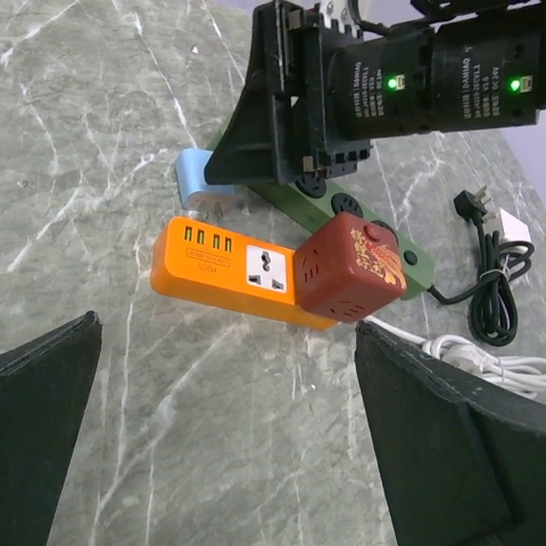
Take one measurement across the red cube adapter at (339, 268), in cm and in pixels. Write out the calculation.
True span ~ 7.6 cm
Endpoints: (295, 278), (399, 256)
Apparent span = sqrt((399 - 295)**2 + (278 - 256)**2) = 106 px
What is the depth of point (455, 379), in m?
0.094
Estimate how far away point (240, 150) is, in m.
0.298
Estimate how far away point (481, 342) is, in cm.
47.7
